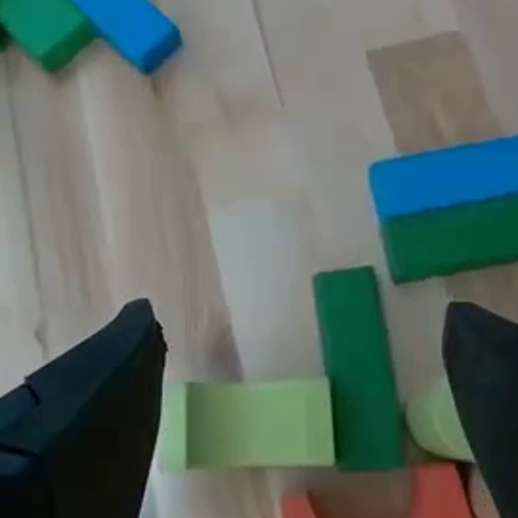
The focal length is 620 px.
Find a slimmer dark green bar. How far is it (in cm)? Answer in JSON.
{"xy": [352, 364], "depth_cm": 23.3}
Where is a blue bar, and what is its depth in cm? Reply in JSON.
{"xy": [469, 176], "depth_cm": 25.1}
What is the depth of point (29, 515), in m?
0.056
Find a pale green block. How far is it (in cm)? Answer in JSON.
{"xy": [245, 423], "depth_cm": 23.0}
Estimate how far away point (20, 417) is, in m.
0.065
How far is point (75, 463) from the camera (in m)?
0.066
